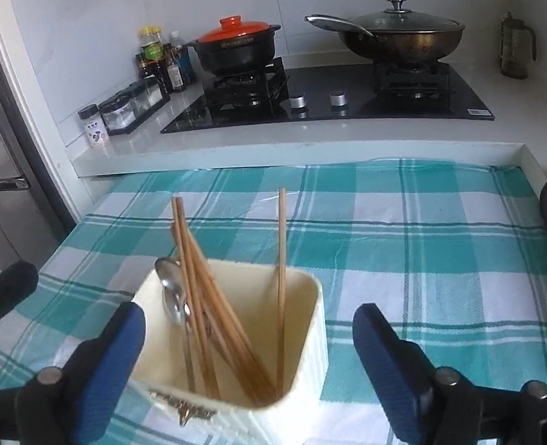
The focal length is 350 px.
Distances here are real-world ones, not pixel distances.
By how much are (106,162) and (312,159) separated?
0.492 metres

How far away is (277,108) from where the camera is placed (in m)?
0.746

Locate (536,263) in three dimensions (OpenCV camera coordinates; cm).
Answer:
(35.3, 5.8, 35.8)

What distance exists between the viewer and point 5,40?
51.6 centimetres

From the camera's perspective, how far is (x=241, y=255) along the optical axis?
48.3 centimetres

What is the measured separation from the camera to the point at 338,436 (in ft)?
0.884

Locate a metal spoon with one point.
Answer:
(175,301)

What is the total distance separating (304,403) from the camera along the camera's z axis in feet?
0.777

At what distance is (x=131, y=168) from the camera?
0.742m

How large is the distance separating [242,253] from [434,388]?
419mm

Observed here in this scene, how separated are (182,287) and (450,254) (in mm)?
334

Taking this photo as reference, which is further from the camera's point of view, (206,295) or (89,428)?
(206,295)

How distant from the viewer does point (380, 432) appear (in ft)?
0.863

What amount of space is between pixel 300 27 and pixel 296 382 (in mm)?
1055

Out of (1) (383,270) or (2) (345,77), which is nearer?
(1) (383,270)

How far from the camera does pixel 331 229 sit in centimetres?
49.1

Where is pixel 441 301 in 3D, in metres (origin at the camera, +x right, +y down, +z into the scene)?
(0.196, 0.092, 0.360)

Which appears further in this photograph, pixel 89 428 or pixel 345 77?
pixel 345 77

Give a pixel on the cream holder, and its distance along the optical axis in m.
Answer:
(253, 396), 0.282 m

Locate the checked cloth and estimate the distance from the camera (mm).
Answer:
(421, 273), 398 mm
